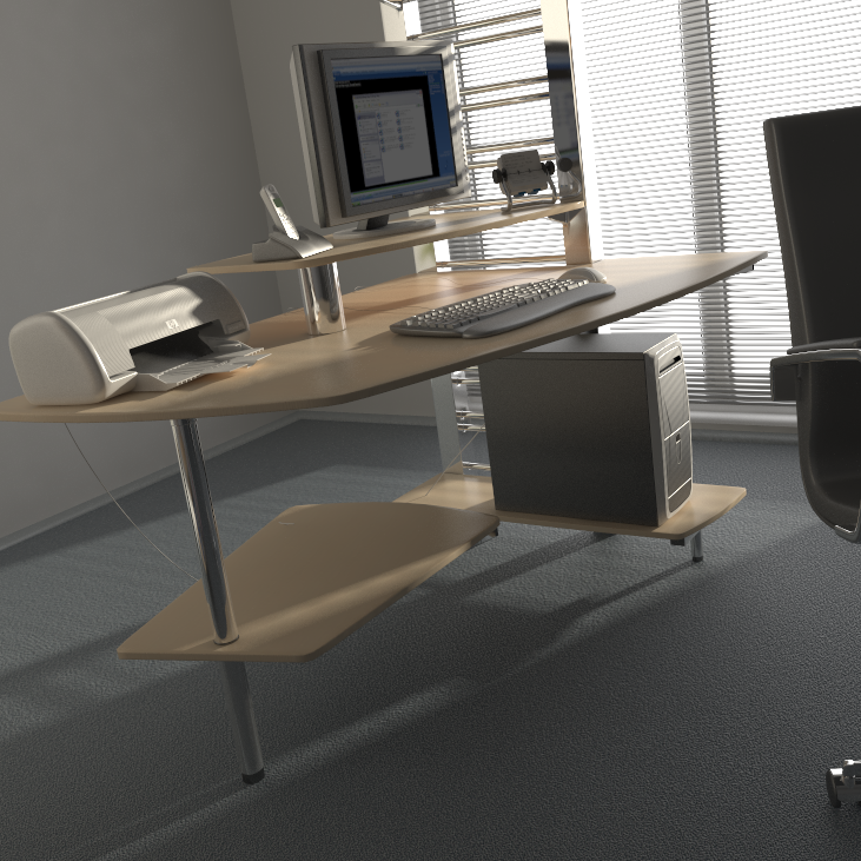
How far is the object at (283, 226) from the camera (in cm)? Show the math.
Opposite edges: (252, 247), (332, 247)
True size ≈ 16.6 cm
Size in pixels = 332 - 252 = 80 px
Focal length ≈ 1040 px
Depth = focal length × true size / size in pixels = 1040 × 16.6 / 80 = 215.8 cm
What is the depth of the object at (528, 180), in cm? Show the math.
Opposite edges: (493, 179), (555, 165)
True size ≈ 15.7 cm
Size in pixels = √((555 - 493)² + (179 - 165)²) = 64 px
Depth = focal length × true size / size in pixels = 1040 × 15.7 / 64 = 255.1 cm
